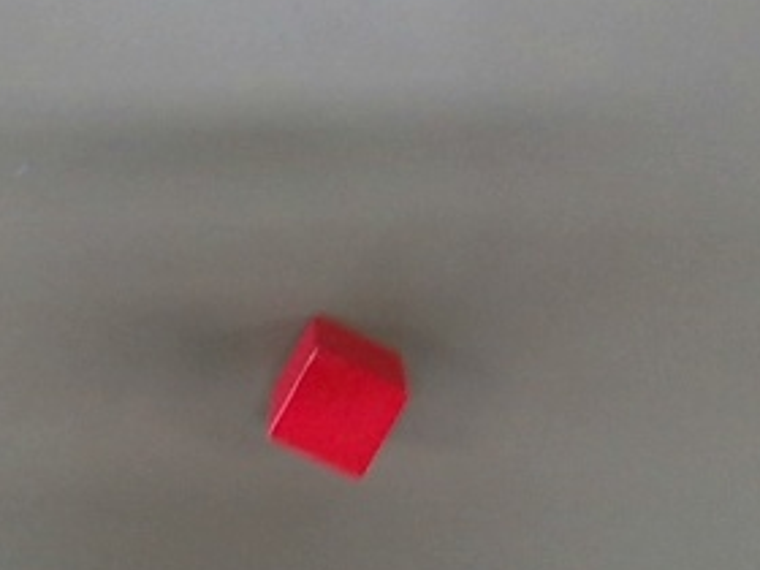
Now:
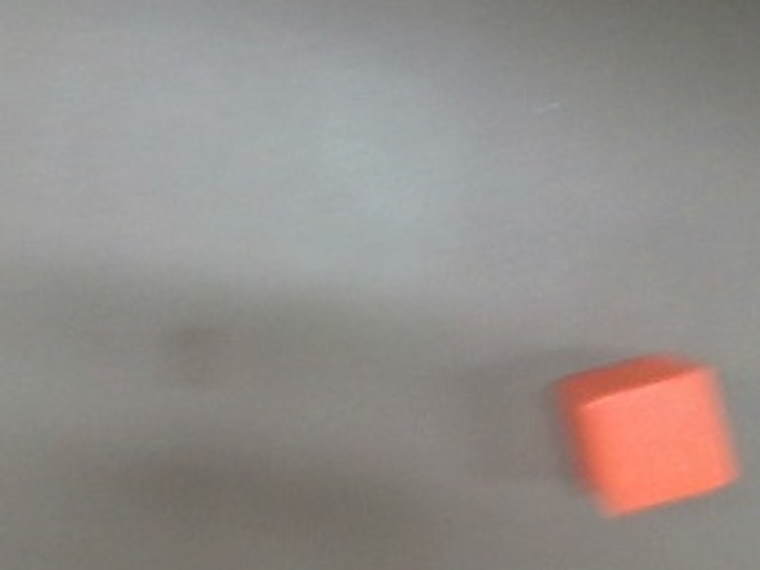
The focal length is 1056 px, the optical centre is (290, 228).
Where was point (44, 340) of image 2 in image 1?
out of view
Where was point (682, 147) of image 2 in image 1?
out of view
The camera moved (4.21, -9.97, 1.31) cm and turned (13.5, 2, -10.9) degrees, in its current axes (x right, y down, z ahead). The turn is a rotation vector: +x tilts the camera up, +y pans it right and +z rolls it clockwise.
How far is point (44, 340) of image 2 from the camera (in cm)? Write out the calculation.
Same point in image 1: out of view, so can't triangulate
Estimated depth: about 47.3 cm
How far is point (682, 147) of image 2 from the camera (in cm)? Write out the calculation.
Same point in image 1: out of view, so can't triangulate
Estimated depth: about 46.7 cm
